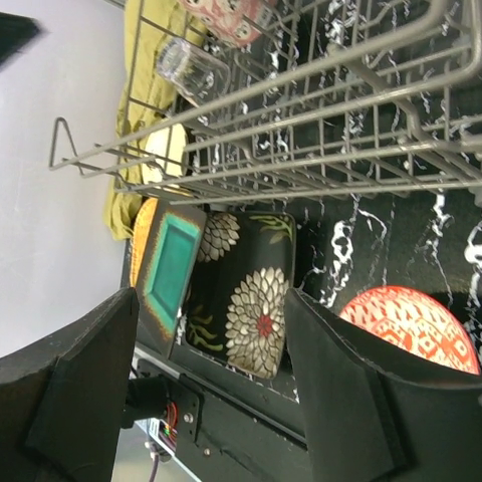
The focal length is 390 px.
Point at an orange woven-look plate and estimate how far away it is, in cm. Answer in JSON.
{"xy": [402, 315], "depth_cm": 33.3}
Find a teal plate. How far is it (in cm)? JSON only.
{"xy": [176, 231], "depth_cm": 62.4}
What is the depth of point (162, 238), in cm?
66.6
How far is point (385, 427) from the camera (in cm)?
6.2
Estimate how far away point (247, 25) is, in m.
0.48
